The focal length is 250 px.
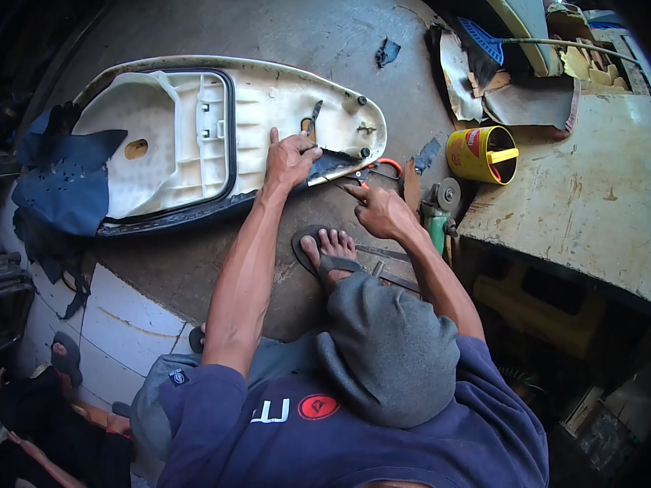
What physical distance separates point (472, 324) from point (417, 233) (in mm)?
164

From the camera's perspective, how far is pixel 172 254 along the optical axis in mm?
501

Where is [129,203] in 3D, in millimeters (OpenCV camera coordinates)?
(-380, -83, 373)

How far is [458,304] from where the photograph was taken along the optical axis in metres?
0.320

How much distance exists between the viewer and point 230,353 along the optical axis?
10.39 inches

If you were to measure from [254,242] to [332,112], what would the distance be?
0.328 metres

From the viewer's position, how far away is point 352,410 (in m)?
0.195

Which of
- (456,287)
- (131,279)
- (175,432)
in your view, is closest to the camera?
(175,432)

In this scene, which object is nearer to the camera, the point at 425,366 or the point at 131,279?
the point at 425,366

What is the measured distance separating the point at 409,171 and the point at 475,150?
0.187 meters

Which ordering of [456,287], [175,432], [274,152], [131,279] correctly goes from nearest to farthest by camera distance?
[175,432] → [456,287] → [274,152] → [131,279]

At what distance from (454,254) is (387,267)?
0.210m

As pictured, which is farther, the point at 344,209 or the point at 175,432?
the point at 344,209

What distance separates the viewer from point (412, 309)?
21.9 cm

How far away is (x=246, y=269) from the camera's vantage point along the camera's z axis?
1.052 feet

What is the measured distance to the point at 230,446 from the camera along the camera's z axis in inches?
6.32

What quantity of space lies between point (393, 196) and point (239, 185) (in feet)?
0.923

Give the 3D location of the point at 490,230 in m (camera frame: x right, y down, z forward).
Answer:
(0.396, -0.034, 0.505)

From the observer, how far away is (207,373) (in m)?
0.224

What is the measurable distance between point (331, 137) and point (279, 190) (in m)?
0.185

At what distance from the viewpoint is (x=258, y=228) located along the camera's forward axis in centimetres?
35.1

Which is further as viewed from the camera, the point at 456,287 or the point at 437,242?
the point at 437,242

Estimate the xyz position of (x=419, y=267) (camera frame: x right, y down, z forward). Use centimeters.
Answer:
(13.9, 3.4, 34.9)
